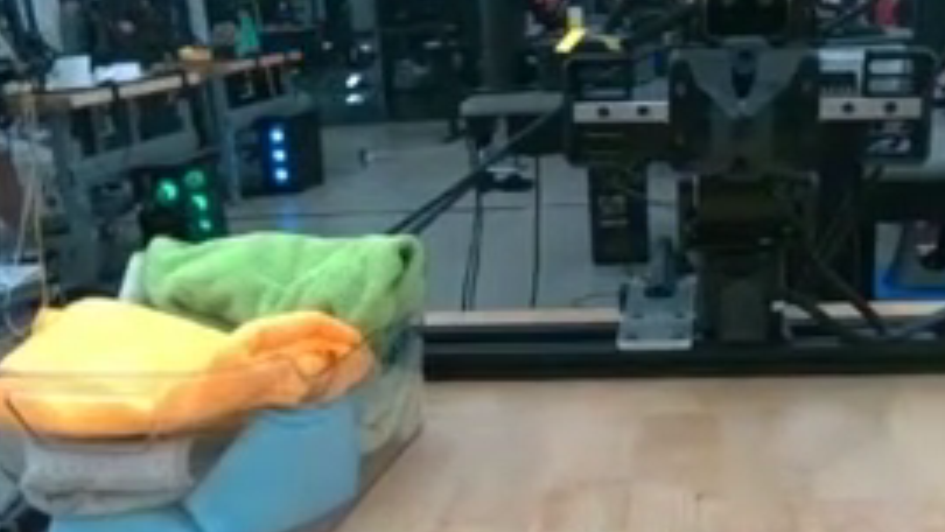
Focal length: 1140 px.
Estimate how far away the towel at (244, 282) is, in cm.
63.5
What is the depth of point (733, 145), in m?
0.53
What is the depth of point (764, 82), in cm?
54.3
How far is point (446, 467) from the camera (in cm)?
64.2
